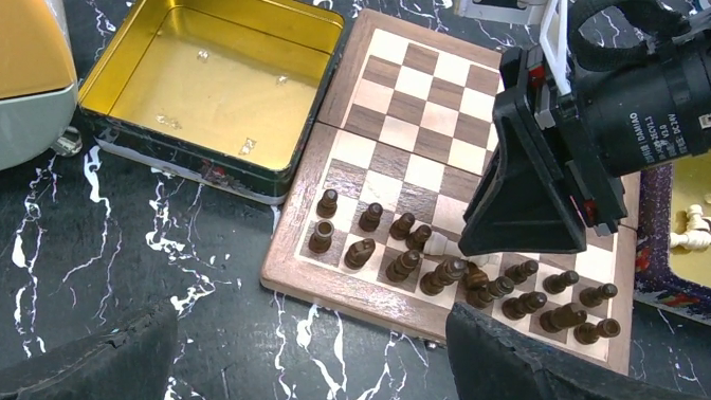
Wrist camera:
Lateral shift needed to align the end effector with the board at (x=367, y=159)? Tell me briefly.
4.3 centimetres right.
Tell me whether the gold tray at (x=208, y=72) is left or right of the end effector. Tell me briefly.
Left, no doubt.
